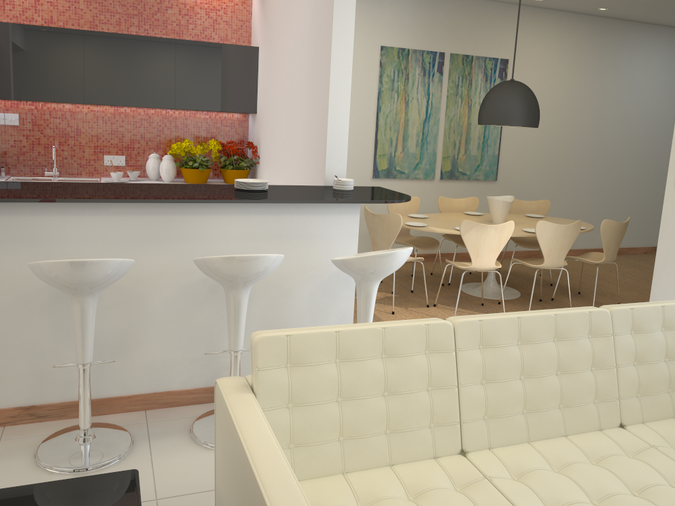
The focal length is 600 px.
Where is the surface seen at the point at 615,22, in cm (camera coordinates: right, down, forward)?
(365, -303, 775)

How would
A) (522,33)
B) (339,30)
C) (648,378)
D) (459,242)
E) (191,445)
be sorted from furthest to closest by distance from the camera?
(522,33) → (459,242) → (339,30) → (191,445) → (648,378)

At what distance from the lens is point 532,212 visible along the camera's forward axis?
6.96m

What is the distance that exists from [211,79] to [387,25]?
2185mm

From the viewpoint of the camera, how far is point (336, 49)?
4.00 m

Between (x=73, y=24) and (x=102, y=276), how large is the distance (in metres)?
3.95

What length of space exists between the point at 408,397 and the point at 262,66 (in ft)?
14.2

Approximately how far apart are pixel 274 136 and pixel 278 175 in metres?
0.38

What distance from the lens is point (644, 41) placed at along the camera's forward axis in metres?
7.98

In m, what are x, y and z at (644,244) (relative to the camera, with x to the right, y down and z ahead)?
(4.46, -0.12, 8.76)

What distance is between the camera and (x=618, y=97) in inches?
316

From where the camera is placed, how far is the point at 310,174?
4.47m

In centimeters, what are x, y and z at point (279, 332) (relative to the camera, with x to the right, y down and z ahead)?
(-20, 28, 211)

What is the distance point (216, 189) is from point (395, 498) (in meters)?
2.22

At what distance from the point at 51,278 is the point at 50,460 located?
88cm

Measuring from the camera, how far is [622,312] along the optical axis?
264 centimetres

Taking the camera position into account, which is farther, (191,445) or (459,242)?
(459,242)

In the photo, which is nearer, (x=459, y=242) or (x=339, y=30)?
(x=339, y=30)

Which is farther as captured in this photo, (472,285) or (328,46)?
(472,285)

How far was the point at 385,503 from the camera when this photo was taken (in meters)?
2.00

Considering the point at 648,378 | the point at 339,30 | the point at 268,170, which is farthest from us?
the point at 268,170

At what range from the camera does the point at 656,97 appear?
8.26m

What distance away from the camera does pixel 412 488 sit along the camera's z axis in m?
2.11
